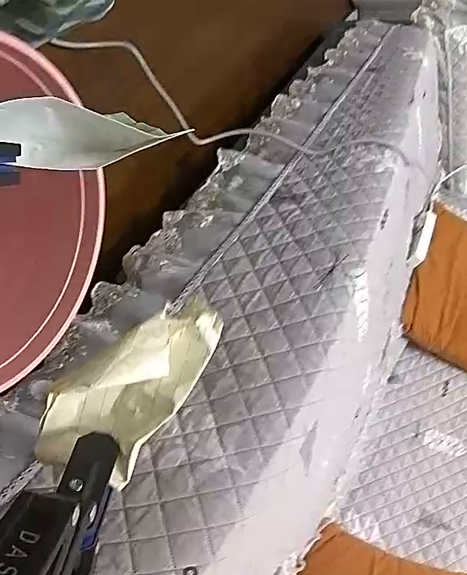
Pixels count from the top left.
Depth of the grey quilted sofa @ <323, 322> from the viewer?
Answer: 0.597 meters
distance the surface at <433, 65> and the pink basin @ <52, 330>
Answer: 1.395 meters
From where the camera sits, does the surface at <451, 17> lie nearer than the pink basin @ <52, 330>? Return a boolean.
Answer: False
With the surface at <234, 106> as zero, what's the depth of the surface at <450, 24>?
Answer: 0.215 meters
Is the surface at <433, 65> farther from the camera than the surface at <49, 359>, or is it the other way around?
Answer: The surface at <433, 65>
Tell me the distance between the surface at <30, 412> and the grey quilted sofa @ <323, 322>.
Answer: 0.368 meters
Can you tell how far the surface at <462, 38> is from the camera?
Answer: 1.314 meters
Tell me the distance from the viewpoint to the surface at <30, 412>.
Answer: 0.537 meters
